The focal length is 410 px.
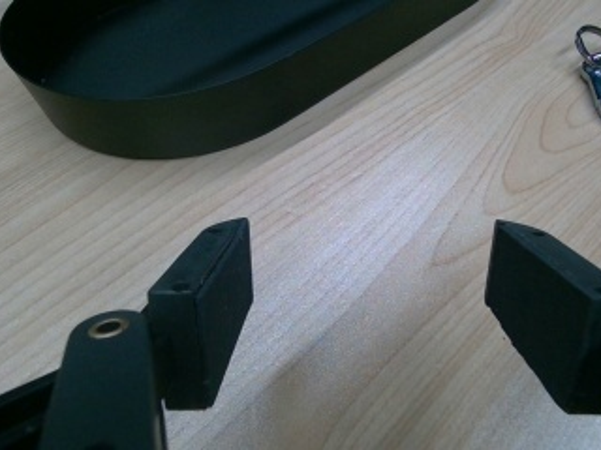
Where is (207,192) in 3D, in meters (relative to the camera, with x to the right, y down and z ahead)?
(-0.036, -0.013, 0.164)

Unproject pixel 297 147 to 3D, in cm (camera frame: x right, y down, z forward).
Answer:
(-0.1, -3.3, 17.4)

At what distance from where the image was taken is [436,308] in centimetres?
12.6

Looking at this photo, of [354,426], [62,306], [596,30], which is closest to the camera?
[354,426]

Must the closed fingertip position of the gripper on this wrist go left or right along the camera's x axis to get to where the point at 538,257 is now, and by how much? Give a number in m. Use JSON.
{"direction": "right", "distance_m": 0.027}

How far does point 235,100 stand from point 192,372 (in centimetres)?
11.8

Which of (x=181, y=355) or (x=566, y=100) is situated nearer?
(x=181, y=355)

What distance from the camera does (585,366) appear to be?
0.208 feet

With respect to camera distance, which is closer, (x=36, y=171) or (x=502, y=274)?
(x=502, y=274)

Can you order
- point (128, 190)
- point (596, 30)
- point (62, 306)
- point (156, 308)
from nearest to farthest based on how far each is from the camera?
point (156, 308)
point (62, 306)
point (128, 190)
point (596, 30)

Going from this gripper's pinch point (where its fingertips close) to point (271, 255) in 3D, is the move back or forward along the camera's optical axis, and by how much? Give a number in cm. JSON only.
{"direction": "forward", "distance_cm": 3.1}

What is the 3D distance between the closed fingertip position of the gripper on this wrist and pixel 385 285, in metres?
0.026

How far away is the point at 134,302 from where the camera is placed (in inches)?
5.45

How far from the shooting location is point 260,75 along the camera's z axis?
0.160 metres

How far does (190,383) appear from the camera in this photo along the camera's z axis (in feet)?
0.232

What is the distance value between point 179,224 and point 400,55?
5.53 inches

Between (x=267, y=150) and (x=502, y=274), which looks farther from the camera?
(x=267, y=150)

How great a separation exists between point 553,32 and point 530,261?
7.68 inches

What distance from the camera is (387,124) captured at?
6.99 inches

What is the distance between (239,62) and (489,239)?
150 millimetres

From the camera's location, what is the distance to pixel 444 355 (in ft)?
0.386

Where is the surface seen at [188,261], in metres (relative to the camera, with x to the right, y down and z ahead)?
(-0.021, 0.007, 0.079)

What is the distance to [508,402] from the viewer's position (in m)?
0.108

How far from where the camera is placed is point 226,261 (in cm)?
8.1

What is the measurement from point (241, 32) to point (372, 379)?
0.195 meters

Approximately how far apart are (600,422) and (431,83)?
15.2 centimetres

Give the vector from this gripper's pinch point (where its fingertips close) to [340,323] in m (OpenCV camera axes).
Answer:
(-0.005, 0.023, 0.015)
